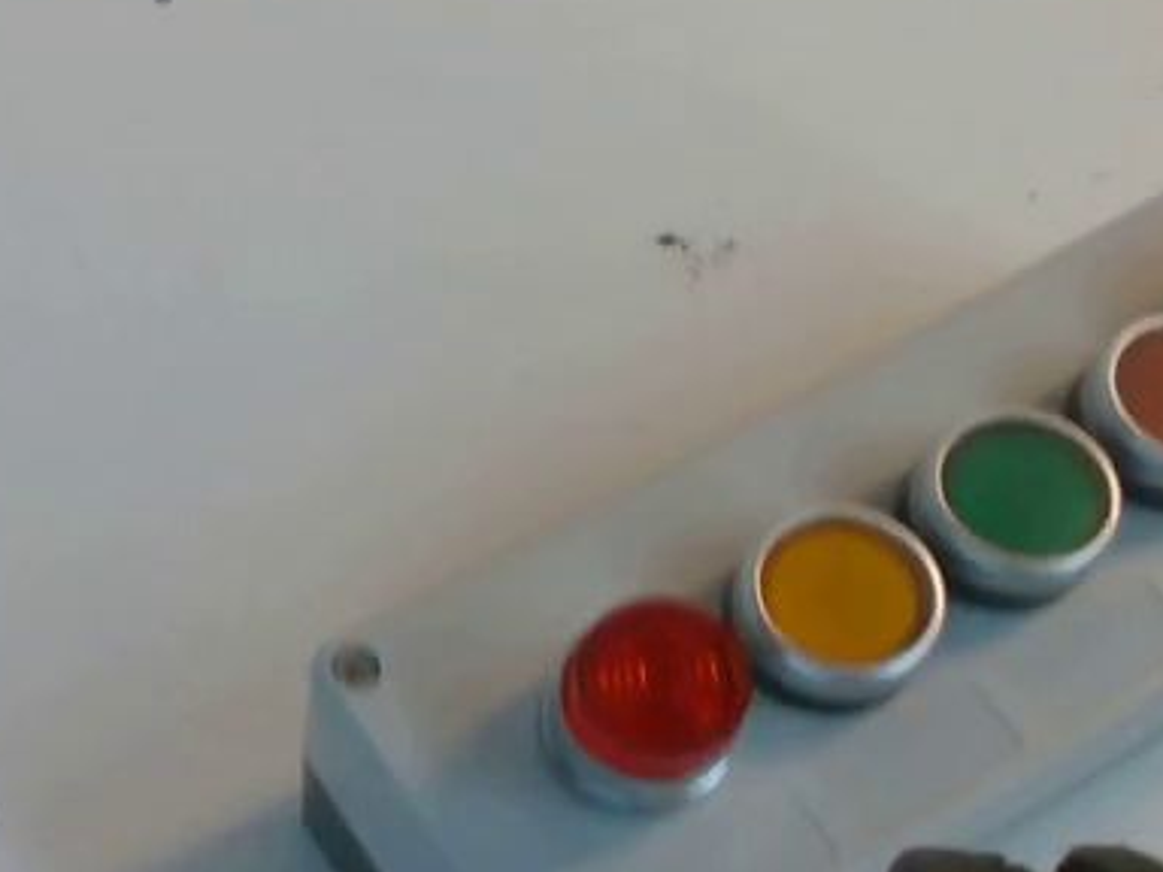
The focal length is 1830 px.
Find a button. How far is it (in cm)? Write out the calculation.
Position in the image: (840, 597)
Opposite edges: (768, 676), (909, 534)
Span in the image = √((909 - 768)² + (676 - 534)²) = 200 px
True span ≈ 2.9 cm
Depth = focal length × true span / span in the image = 1830 × 2.9 / 200 = 26.5 cm
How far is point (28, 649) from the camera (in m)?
0.336
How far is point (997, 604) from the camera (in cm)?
26.9
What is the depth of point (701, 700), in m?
0.247
